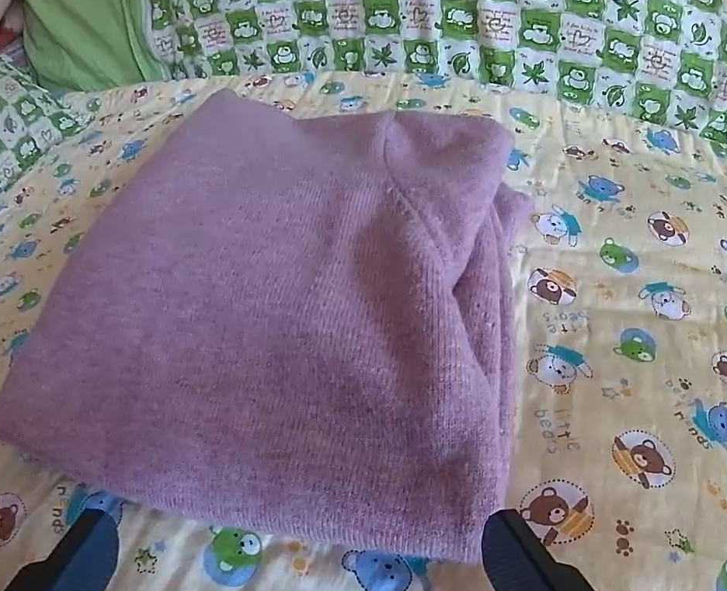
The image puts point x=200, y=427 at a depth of 16.6 centimeters.
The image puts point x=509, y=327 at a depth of 24.1 centimeters.
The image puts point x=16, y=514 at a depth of 16.5 centimeters.
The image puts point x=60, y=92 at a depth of 58.1 centimeters.
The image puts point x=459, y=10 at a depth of 41.2 centimeters.
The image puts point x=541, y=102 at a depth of 41.8 centimeters.
